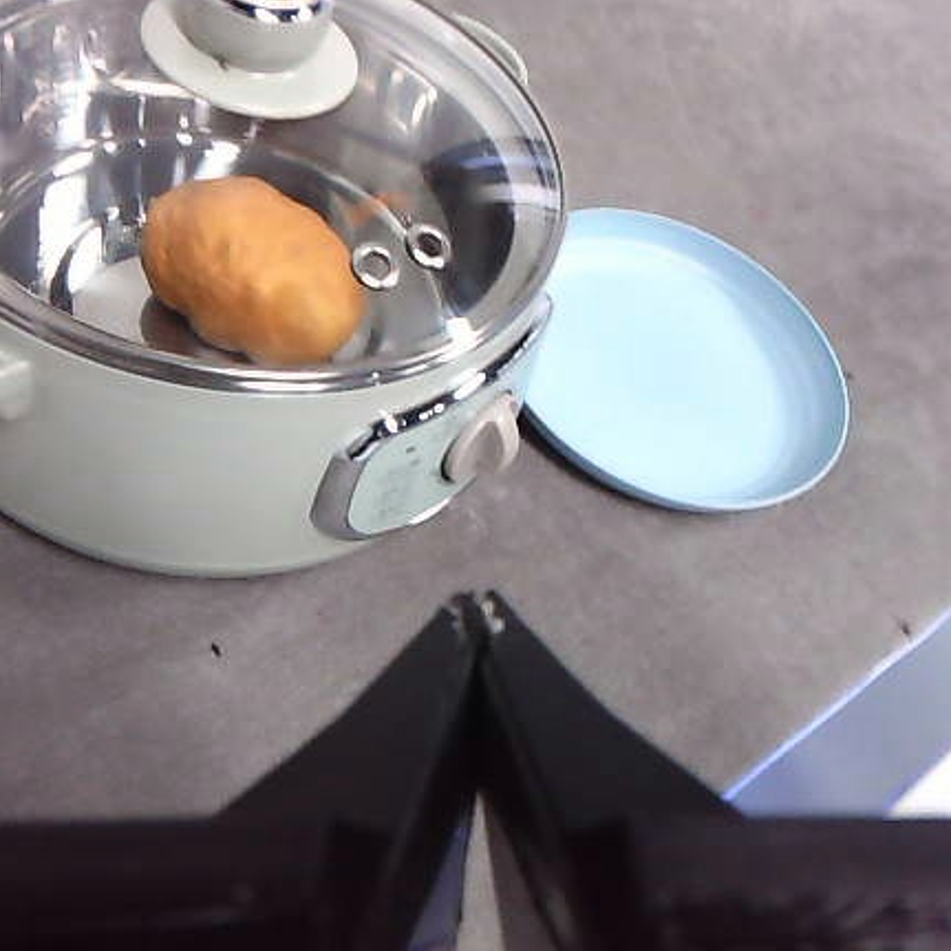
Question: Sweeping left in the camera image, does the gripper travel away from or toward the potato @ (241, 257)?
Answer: Toward

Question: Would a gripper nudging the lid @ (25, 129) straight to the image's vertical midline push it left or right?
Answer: Right

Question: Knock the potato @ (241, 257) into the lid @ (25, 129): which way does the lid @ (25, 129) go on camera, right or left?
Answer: Left

